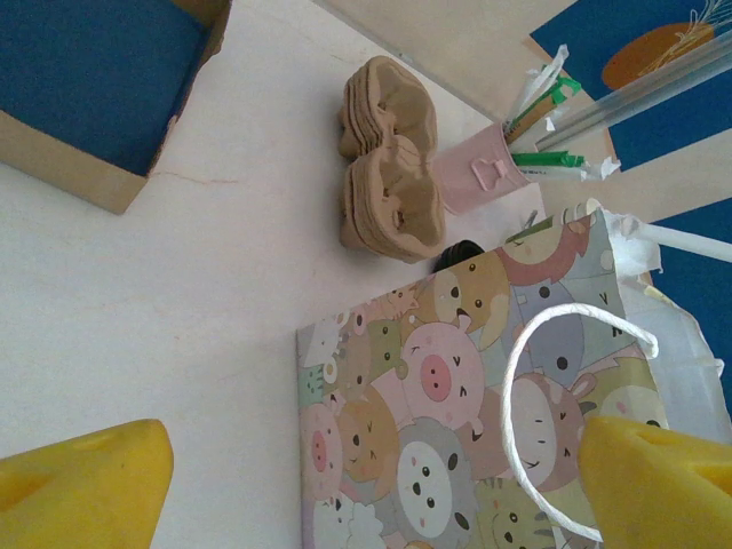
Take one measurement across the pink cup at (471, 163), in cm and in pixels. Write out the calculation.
Actual size ≈ 8.1 cm
Endpoints: (462, 143), (490, 200)
Size in the image = √((490 − 462)² + (200 − 143)²) = 64 px
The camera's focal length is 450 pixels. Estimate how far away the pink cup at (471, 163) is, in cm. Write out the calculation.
Distance from the camera = focal length × actual size ÷ size in the image = 450 × 8.1 ÷ 64 = 57.0 cm
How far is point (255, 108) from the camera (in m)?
0.436
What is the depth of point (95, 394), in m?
0.279
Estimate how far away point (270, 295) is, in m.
0.387
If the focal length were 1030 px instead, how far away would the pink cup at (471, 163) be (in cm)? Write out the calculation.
Distance from the camera = focal length × actual size ÷ size in the image = 1030 × 8.1 ÷ 64 = 130.4 cm
